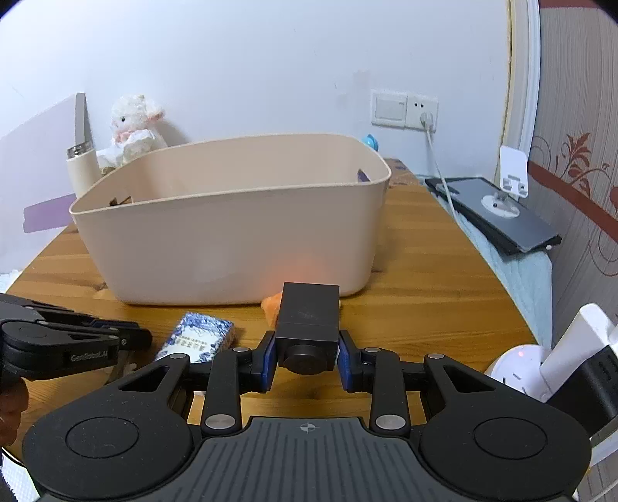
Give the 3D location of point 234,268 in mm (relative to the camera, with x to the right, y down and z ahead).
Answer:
(-57, -3, 229)

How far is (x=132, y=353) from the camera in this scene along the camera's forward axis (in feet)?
0.719

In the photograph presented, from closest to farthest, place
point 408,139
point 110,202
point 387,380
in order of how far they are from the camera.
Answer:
1. point 387,380
2. point 110,202
3. point 408,139

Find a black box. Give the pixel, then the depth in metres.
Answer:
[309, 320], 0.134 metres

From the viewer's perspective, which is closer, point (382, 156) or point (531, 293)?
point (531, 293)

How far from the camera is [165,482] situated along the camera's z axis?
3.7 cm

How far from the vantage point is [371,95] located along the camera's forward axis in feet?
1.936

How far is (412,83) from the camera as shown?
56.4 cm

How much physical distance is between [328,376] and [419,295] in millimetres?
132

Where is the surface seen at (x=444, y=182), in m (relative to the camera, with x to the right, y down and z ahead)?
(0.305, -0.198, 0.564)

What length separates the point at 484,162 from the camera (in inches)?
26.63

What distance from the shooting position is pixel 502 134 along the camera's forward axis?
617 millimetres

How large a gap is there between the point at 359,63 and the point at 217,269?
2.006ft

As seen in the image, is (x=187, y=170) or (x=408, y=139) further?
(x=408, y=139)

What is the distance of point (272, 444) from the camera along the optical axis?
0.166 feet

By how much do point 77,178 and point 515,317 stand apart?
2.325ft

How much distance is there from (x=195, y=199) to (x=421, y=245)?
0.931 ft

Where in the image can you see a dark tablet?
[519, 230]

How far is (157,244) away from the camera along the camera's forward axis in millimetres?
207
